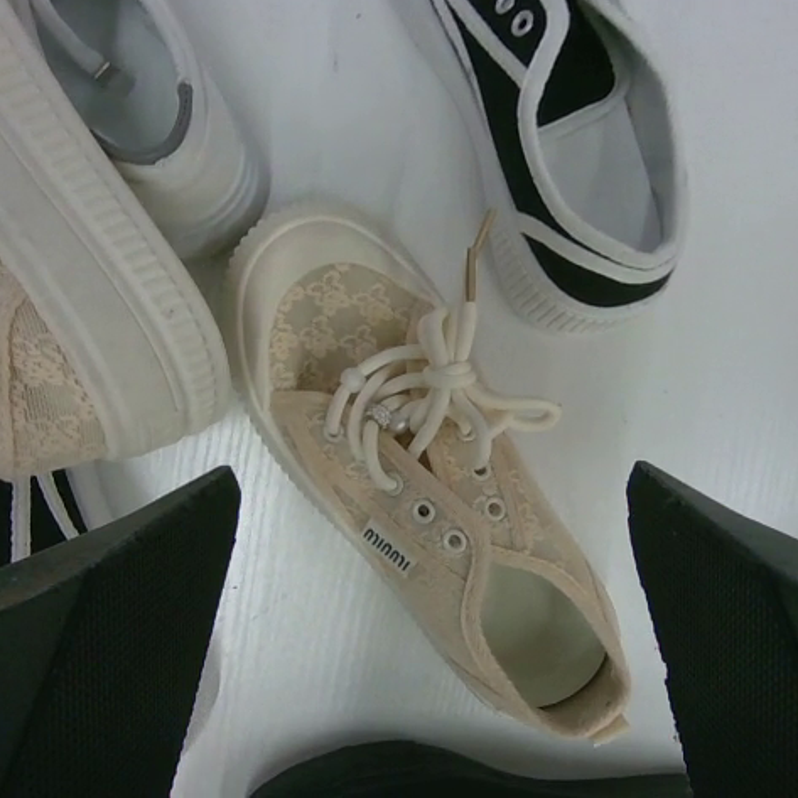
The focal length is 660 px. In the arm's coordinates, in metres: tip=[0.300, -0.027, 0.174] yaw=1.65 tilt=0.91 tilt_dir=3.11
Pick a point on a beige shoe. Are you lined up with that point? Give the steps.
Beige shoe: pixel (375, 410)
Spot straight below the gripper: (392, 450)
Offset right in the picture ≈ -0.006 m
Offset up in the picture ≈ 0.016 m
Picture right, in the arm's axes = (cos(yaw), sin(yaw)) = (cos(1.65), sin(1.65)) = (-0.079, 0.997)
Picture up, in the arm's axes = (-sin(yaw), cos(yaw)) = (-0.997, -0.079)
Move = offset right × picture right + offset up × picture up = -0.006 × (-0.079, 0.997) + 0.016 × (-0.997, -0.079) = (-0.015, -0.007) m
Goal = tip + move = (0.300, -0.027) + (-0.015, -0.007) = (0.285, -0.034) m
Distance to move = √((-0.015)² + (-0.007)²) = 0.017 m
Lined up (within 0.02 m)? 0.017 < 0.02, so yes
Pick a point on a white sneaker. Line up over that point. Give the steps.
White sneaker: pixel (118, 54)
Spot straight below the gripper: (392, 450)
Offset right in the picture ≈ -0.105 m
Offset up in the picture ≈ 0.155 m
Picture right, in the arm's axes = (cos(yaw), sin(yaw)) = (cos(1.65), sin(1.65)) = (-0.079, 0.997)
Picture up, in the arm's axes = (-sin(yaw), cos(yaw)) = (-0.997, -0.079)
Move = offset right × picture right + offset up × picture up = -0.105 × (-0.079, 0.997) + 0.155 × (-0.997, -0.079) = (-0.146, -0.117) m
Goal = tip + move = (0.300, -0.027) + (-0.146, -0.117) = (0.154, -0.144) m
Distance to move = √((-0.146)² + (-0.117)²) = 0.187 m
Lined up before the move (within 0.02 m)? 0.187 ≥ 0.02, so no
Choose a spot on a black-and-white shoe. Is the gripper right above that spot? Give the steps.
Black-and-white shoe: pixel (581, 194)
Spot straight below the gripper: (392, 450)
Offset right in the picture ≈ 0.093 m
Offset up in the picture ≈ 0.117 m
Picture right, in the arm's axes = (cos(yaw), sin(yaw)) = (cos(1.65), sin(1.65)) = (-0.079, 0.997)
Picture up, in the arm's axes = (-sin(yaw), cos(yaw)) = (-0.997, -0.079)
Move = offset right × picture right + offset up × picture up = 0.093 × (-0.079, 0.997) + 0.117 × (-0.997, -0.079) = (-0.124, 0.083) m
Goal = tip + move = (0.300, -0.027) + (-0.124, 0.083) = (0.176, 0.056) m
Distance to move = √((-0.124)² + 0.083²) = 0.149 m
Lined up (within 0.02 m)? 0.149 ≥ 0.02, so no
